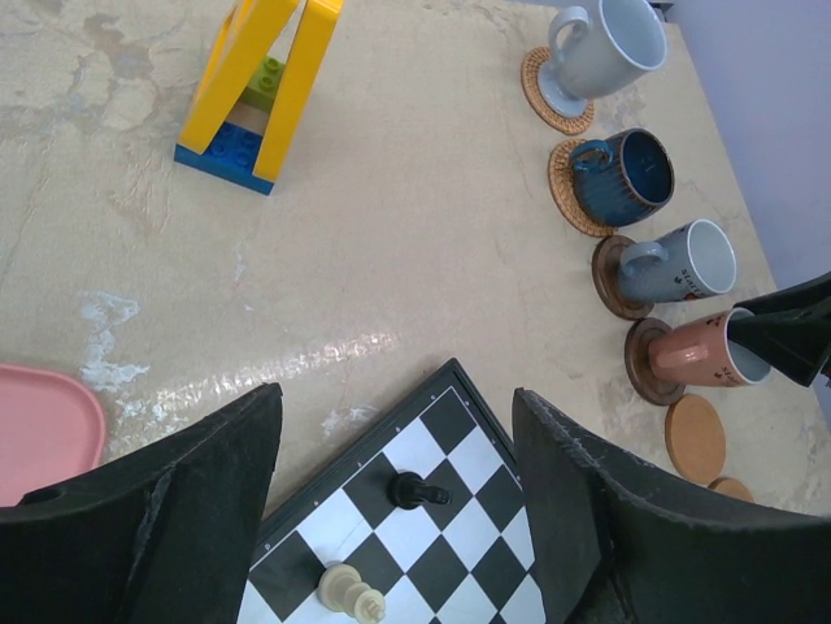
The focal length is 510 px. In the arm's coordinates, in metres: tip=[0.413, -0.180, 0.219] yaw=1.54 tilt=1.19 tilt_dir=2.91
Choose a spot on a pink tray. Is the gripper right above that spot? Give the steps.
Pink tray: at (53, 425)
Spot straight below the gripper: (263, 437)
Offset right in the picture ≈ -0.111 m
Offset up in the picture ≈ 0.003 m
Picture right, in the arm's axes = (cos(yaw), sin(yaw)) = (cos(1.54), sin(1.54)) = (0.031, 1.000)
Picture up, in the arm's axes = (-sin(yaw), cos(yaw)) = (-1.000, 0.031)
Move = offset right × picture right + offset up × picture up = -0.111 × (0.031, 1.000) + 0.003 × (-1.000, 0.031) = (-0.006, -0.111) m
Target = tip + move = (0.413, -0.180) + (-0.006, -0.111) = (0.407, -0.291) m
Distance to move = √((-0.006)² + (-0.111)²) = 0.111 m
Lined up (within 0.02 m)? 0.111 ≥ 0.02, so no
